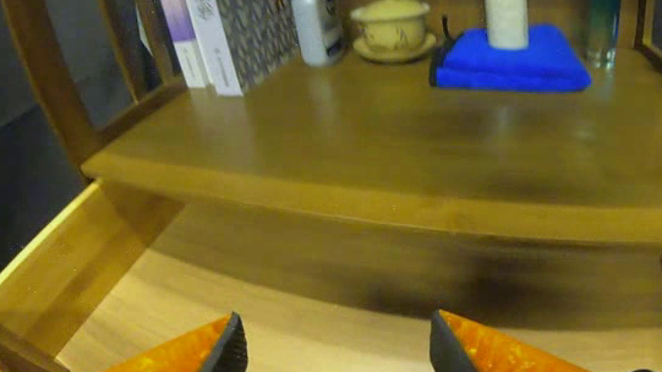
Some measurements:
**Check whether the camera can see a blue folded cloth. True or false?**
True

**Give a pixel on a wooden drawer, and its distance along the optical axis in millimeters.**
x=77, y=271, 304 millimetres

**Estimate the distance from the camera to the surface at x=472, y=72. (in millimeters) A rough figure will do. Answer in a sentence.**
The surface at x=472, y=72 sits 317 millimetres from the camera.

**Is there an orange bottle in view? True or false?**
False

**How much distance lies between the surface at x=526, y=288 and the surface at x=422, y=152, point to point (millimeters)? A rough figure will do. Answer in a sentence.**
Taking depth into account, the surface at x=526, y=288 and the surface at x=422, y=152 are 152 millimetres apart.

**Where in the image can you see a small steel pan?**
This image doesn't seem to have a small steel pan in it.

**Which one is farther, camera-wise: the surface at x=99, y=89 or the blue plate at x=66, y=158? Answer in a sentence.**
I can't see the blue plate here.

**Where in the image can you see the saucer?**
x=394, y=56

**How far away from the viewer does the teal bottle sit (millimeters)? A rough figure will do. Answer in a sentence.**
The teal bottle is at a depth of 272 millimetres.

